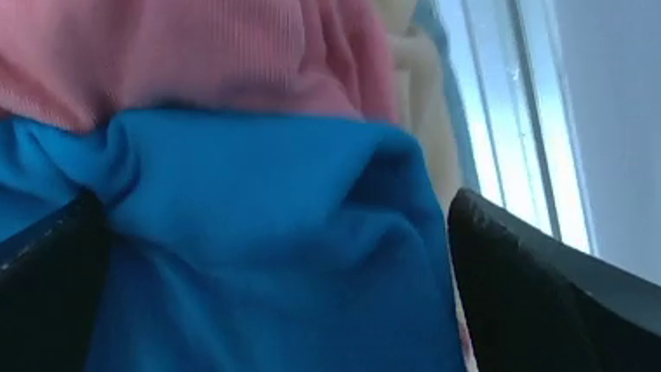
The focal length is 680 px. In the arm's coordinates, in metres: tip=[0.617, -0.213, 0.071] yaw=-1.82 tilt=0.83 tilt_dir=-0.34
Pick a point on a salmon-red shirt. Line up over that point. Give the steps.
Salmon-red shirt: at (84, 2)
Going straight down, the gripper lands at: (278, 212)
Gap right in the image ≈ -0.033 m
Gap up in the image ≈ 0.041 m
Image right, in the arm's axes = (cos(yaw), sin(yaw)) = (cos(-1.82), sin(-1.82)) = (-0.247, -0.969)
Image up, in the arm's axes = (-sin(yaw), cos(yaw)) = (0.969, -0.247)
Move = gap right · image right + gap up · image up = -0.033 · (-0.247, -0.969) + 0.041 · (0.969, -0.247) = (0.048, 0.022) m
Goal = tip + move = (0.617, -0.213) + (0.048, 0.022) = (0.665, -0.191) m
Distance to move = √(0.048² + 0.022²) = 0.053 m
Lined up to begin with (within 0.02 m)? 0.053 ≥ 0.02, so no
